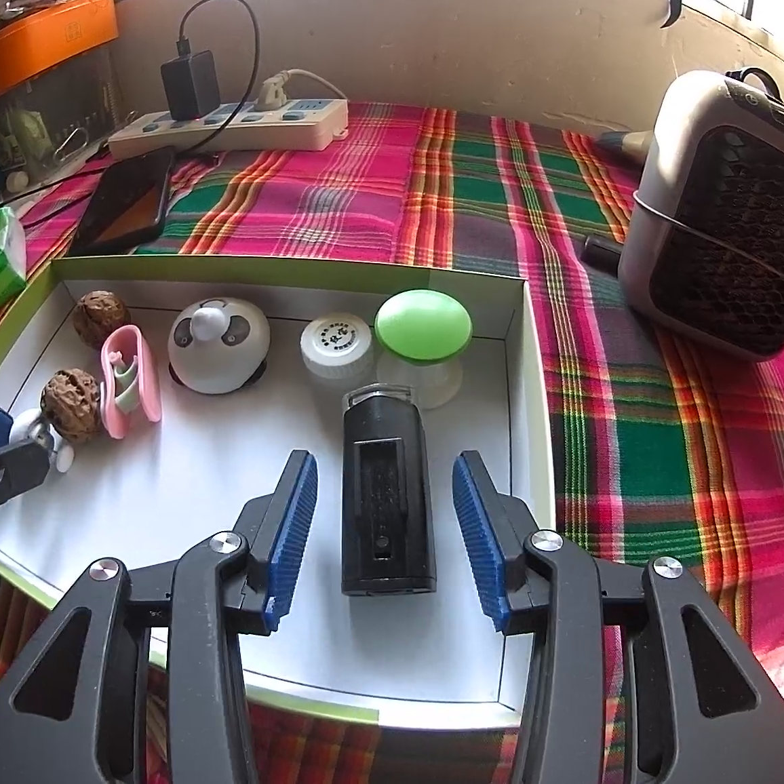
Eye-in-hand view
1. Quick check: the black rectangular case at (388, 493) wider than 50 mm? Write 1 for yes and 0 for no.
0
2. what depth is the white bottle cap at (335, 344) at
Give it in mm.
150 mm.
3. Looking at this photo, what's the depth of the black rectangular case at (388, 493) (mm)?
112 mm.
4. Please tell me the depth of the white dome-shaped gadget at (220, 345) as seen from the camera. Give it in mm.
152 mm.
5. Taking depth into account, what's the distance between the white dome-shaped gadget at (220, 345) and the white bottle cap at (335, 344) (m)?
0.045 m.
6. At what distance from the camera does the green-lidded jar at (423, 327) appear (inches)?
5.4 in.
